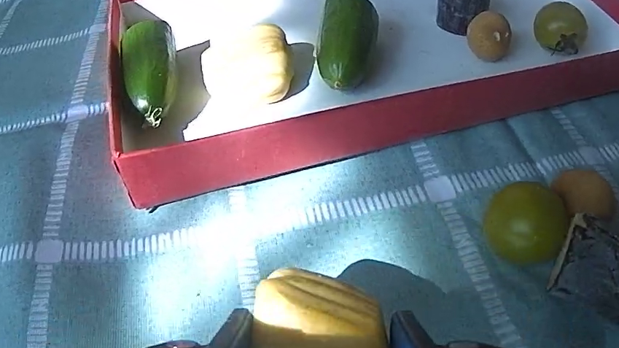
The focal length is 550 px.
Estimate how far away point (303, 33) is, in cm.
33.5
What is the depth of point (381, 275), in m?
0.217
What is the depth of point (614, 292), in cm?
17.8
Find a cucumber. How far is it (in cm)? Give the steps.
Pixel: (348, 33)
Opposite edges: (319, 35), (374, 45)
Apparent span = √((374 - 319)² + (45 - 35)²) = 56 px
Actual span ≈ 3.0 cm
Distance = focal length × actual span / apparent span = 550 × 3.0 / 56 = 29.5 cm
